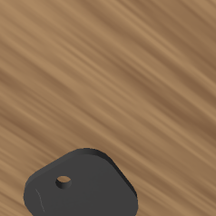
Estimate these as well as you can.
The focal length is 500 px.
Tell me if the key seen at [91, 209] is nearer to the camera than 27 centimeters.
Yes
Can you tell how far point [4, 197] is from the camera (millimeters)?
I'd say 127 millimeters.
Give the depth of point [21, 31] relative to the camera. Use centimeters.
I'd say 10.7 centimeters.
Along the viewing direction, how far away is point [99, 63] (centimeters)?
Around 11.1 centimeters.
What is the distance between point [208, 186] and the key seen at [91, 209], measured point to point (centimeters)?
Roughly 3.0 centimeters in a straight line.
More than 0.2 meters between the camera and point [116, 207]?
No
